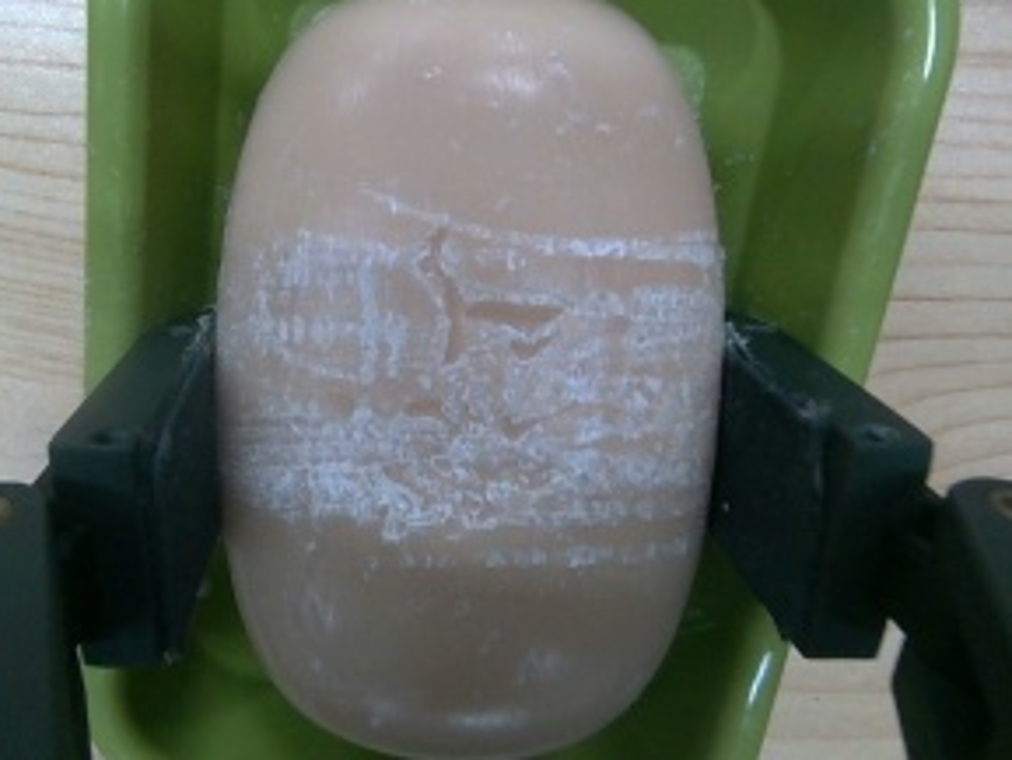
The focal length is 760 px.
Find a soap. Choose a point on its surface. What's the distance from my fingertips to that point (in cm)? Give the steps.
Where the fingertips would meet: pixel (472, 383), depth ≈ 11.2 cm
Soap: pixel (467, 358), depth ≈ 7.0 cm
Forward = object depth − fingertip depth = 7.0 − 11.2 = -4.2 cm
Right of the fingertips ≈ -0.4 cm
Down from the fingertips ≈ -0.5 cm
Straight-line distance = √(forward² + right² + down²) = √((-4.2)² + (-0.4)² + (-0.5)²) = 4.2 cm
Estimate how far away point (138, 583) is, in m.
0.067
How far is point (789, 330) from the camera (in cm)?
8.4
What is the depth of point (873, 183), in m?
0.081
